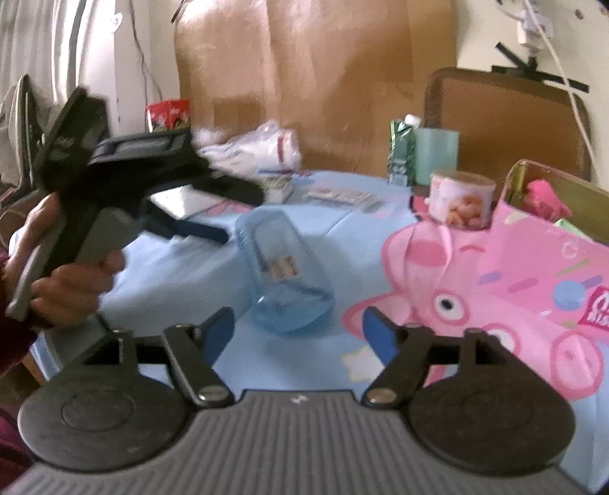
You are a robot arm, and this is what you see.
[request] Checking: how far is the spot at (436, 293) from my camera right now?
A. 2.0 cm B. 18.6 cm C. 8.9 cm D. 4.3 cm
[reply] B
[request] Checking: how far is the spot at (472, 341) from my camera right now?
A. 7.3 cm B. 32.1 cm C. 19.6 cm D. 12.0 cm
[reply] A
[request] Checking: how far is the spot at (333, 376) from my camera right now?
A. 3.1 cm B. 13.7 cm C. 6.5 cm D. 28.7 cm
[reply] B
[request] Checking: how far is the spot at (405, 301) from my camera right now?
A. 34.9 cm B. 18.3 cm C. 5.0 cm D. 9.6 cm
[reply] B
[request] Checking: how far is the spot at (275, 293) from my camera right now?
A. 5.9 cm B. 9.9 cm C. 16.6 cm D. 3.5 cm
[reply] C
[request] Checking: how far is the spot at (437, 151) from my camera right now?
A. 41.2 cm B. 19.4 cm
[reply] A
